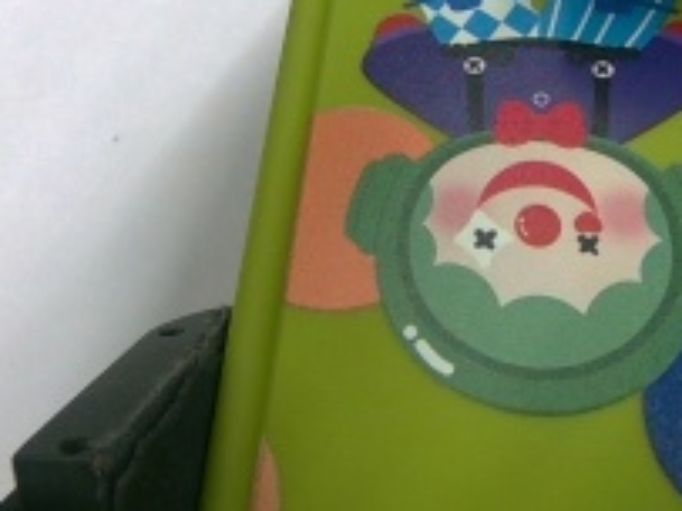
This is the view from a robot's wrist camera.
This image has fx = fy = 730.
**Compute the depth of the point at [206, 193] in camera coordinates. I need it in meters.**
Somewhere near 0.174 m.

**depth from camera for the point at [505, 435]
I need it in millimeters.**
72 mm from the camera.

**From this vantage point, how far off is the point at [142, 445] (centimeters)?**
It's roughly 6.6 cm from the lens.

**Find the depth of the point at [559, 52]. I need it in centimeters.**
Its depth is about 9.0 cm.

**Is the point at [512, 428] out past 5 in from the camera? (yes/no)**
No

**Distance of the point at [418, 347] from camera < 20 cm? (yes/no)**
Yes

